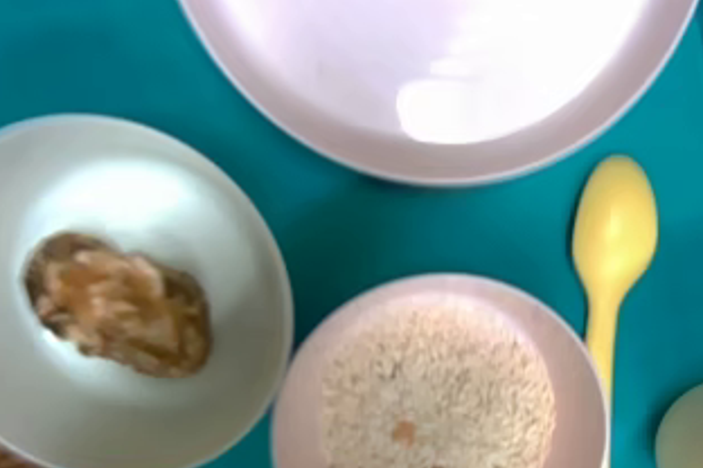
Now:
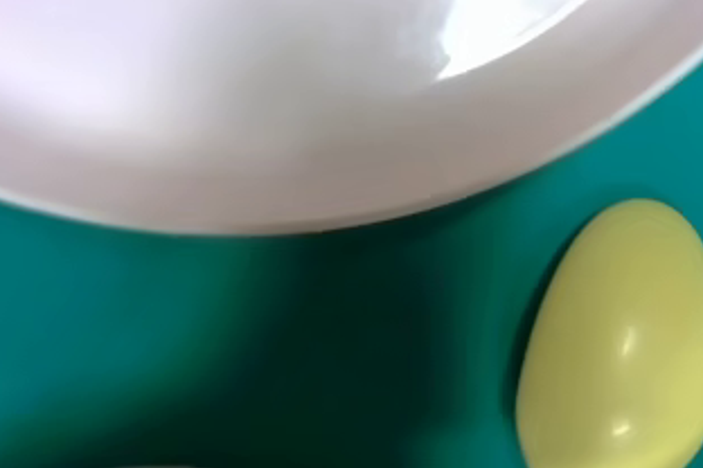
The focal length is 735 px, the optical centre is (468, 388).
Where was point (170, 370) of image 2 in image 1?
[421, 245]
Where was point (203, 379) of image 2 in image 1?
[435, 248]
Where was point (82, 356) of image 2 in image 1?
[384, 242]
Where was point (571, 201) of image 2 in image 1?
[587, 158]
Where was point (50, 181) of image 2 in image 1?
[392, 166]
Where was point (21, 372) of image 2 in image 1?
[358, 251]
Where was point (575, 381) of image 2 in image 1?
[595, 233]
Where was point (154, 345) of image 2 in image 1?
[414, 235]
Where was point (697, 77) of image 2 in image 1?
[636, 101]
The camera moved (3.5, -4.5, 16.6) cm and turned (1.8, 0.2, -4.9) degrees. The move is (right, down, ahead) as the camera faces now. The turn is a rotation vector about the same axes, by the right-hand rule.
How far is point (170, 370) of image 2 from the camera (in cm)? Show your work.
Match in image 1: (421, 245)
Lens distortion: small
Without the rotation = (421, 245) rotated by (-1.8, -0.2, 4.9) degrees = (430, 265)
Parallax in x = 430 − 170 = 260 px
Pixels from centre = 430 − 468 = -38 px
Depth = (focal length × move right − pixels from centre × move ahead) / parallax = (735 × 3.5 − (-38) × 16.6) / 260 = (2572.5 − (-630.8)) / 260 = 3203.3 / 260 = 12.3 cm
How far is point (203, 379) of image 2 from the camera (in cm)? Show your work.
Match in image 1: (435, 248)
Lens distortion: small
Without the rotation = (435, 248) rotated by (-1.8, -0.2, 4.9) degrees = (444, 269)
Parallax in x = 444 − 203 = 241 px
Pixels from centre = 444 − 468 = -24 px
Depth = (focal length × move right − pixels from centre × move ahead) / parallax = (735 × 3.5 − (-24) × 16.6) / 241 = (2572.5 − (-398.4)) / 241 = 2970.9 / 241 = 12.3 cm
